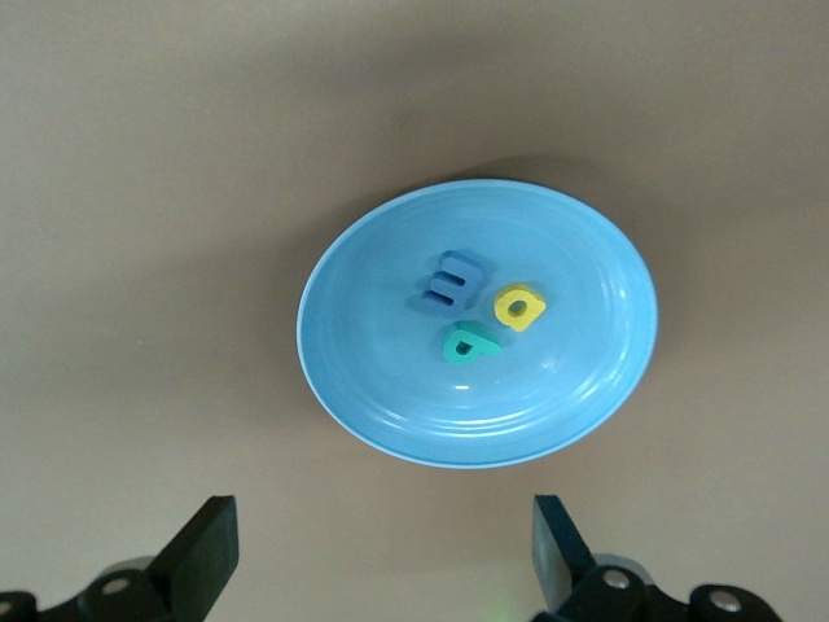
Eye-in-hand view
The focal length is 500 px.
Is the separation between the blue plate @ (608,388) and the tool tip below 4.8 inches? no
